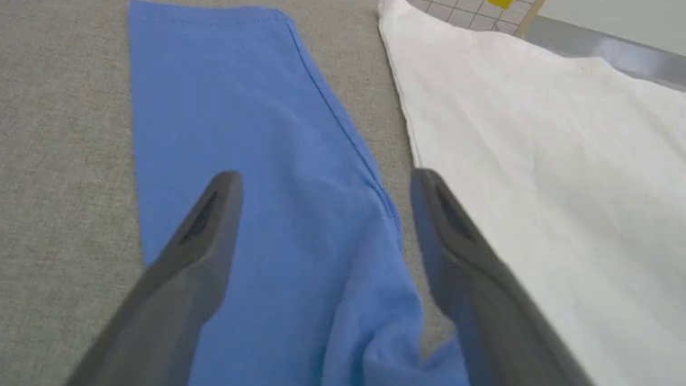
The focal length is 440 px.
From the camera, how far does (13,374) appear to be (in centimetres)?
14.6

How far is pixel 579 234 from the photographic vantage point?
9.94 inches

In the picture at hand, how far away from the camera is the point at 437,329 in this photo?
0.195m

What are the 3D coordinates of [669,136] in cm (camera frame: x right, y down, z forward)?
(24.7, -4.3, 34.5)

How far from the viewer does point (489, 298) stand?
0.077 metres

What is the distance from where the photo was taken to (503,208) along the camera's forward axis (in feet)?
0.806

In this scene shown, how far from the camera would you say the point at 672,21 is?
108.8 centimetres

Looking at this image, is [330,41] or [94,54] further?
[330,41]

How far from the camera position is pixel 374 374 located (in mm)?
155

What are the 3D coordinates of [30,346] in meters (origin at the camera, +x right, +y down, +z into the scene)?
(-0.111, 0.055, 0.152)

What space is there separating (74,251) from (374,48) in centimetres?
23.2

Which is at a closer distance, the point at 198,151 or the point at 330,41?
the point at 198,151

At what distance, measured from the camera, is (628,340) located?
0.727ft

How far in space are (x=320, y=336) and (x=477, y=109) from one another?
0.618 ft

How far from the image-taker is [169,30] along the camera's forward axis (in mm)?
265

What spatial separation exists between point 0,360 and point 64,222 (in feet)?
0.183

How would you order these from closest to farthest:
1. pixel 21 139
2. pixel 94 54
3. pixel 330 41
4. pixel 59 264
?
pixel 59 264 < pixel 21 139 < pixel 94 54 < pixel 330 41

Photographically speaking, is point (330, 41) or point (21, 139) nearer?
point (21, 139)

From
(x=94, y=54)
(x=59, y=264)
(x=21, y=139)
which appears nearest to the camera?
(x=59, y=264)

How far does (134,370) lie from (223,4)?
0.956 ft

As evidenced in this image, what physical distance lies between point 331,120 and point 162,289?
0.607 feet

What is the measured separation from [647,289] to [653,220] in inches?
2.16

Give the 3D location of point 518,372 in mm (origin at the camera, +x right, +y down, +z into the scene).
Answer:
(24, 25, 65)
